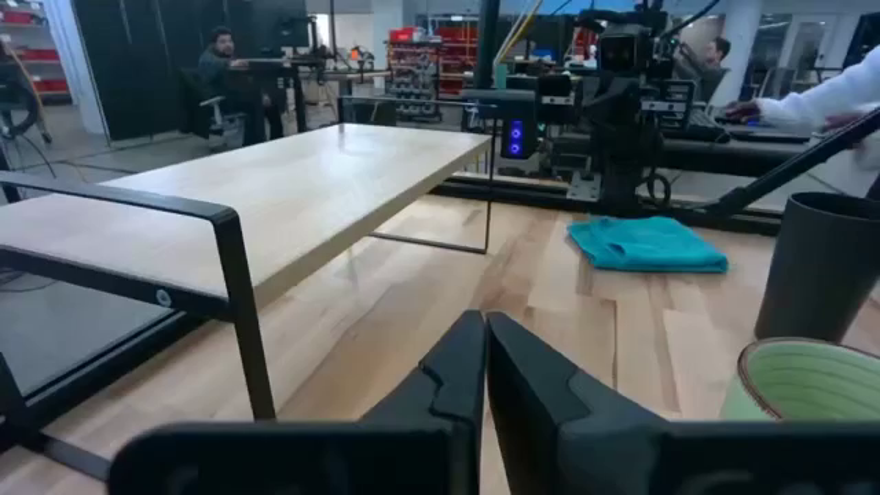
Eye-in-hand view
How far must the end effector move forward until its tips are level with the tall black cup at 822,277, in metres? 0.24 metres
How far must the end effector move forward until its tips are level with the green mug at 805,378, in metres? 0.09 metres
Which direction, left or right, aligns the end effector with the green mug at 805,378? Right
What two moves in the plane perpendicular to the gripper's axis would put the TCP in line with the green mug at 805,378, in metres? Right by 0.18 metres, down by 0.08 metres
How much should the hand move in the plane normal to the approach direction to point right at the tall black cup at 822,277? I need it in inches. Right by 12 inches, down by 3 inches
